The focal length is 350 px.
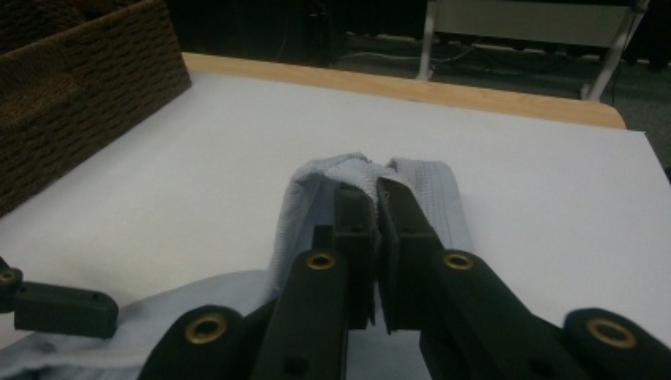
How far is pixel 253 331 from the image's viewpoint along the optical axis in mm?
62

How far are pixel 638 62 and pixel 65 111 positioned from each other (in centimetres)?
243.5

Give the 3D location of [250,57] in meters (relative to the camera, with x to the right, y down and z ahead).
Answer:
(-0.381, -0.599, 1.558)

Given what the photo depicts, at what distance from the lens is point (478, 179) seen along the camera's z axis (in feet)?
1.06

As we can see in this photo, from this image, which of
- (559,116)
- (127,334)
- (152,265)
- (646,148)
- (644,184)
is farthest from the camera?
(559,116)

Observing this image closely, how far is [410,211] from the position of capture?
90mm

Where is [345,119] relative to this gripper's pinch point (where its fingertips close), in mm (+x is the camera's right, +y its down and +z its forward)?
(4, -90, 299)

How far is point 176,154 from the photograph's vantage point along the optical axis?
37.9 centimetres

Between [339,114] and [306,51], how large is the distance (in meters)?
1.43

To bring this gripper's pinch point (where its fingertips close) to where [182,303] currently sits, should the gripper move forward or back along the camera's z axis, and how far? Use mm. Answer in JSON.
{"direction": "forward", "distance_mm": 132}

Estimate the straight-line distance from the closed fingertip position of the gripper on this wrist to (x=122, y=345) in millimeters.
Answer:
201

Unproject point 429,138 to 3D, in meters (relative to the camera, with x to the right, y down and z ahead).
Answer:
(0.103, -0.056, 0.375)

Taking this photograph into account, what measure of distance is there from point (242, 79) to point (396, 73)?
149.4 cm

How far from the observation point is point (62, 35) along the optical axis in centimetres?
32.8

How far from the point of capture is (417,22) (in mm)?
1997

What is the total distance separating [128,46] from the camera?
0.39 m

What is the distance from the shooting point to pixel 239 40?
148.8 cm

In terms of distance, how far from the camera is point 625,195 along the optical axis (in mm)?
299

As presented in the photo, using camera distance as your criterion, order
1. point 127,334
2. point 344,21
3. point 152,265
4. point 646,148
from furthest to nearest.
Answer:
point 344,21 > point 646,148 > point 152,265 > point 127,334

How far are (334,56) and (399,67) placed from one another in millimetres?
362

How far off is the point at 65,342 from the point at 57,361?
0.038 feet

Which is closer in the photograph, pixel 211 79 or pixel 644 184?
pixel 644 184

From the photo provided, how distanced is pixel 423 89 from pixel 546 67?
1.71m

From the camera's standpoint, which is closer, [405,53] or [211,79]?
[211,79]

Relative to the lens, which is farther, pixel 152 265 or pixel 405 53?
pixel 405 53

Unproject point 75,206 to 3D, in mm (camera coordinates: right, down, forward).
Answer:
(-249, 16, 327)

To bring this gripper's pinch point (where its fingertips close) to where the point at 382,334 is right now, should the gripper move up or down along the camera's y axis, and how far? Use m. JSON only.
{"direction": "down", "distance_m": 0.085}
